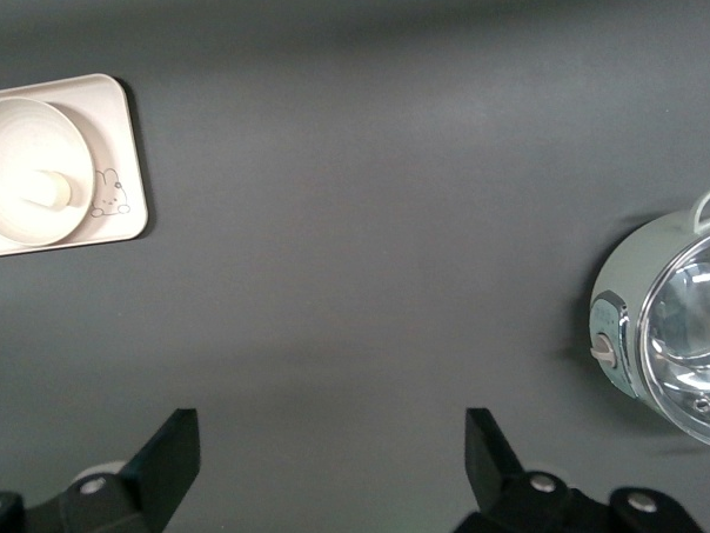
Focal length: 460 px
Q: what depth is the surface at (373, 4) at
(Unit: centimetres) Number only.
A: 56.1
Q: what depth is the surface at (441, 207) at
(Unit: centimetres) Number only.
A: 59.1
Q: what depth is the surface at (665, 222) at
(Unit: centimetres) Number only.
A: 51.6
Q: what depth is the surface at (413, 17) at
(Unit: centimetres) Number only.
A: 55.8
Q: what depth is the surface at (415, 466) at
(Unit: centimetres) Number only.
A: 65.2
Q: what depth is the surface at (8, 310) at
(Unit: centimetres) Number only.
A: 67.8
